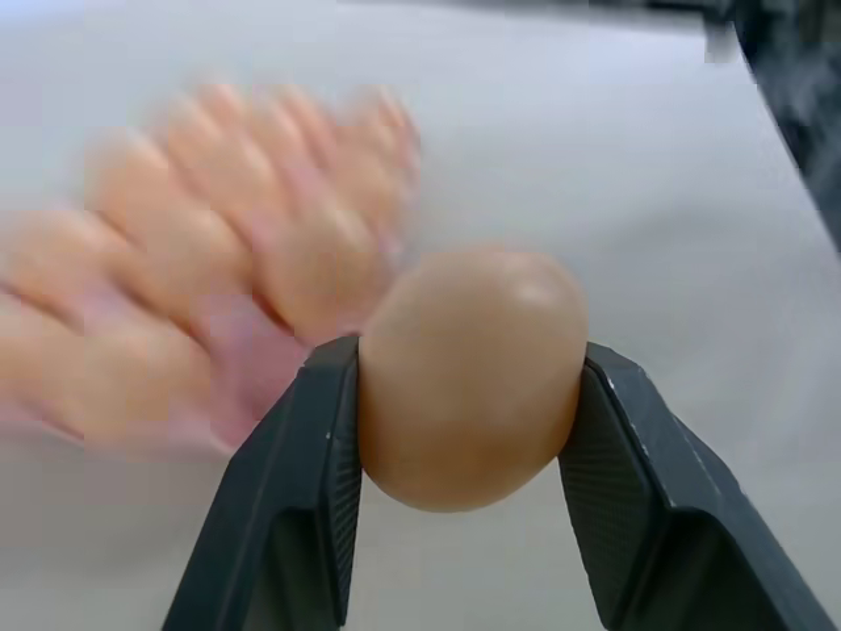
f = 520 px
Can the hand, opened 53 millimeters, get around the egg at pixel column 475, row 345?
yes
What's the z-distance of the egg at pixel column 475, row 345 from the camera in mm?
76
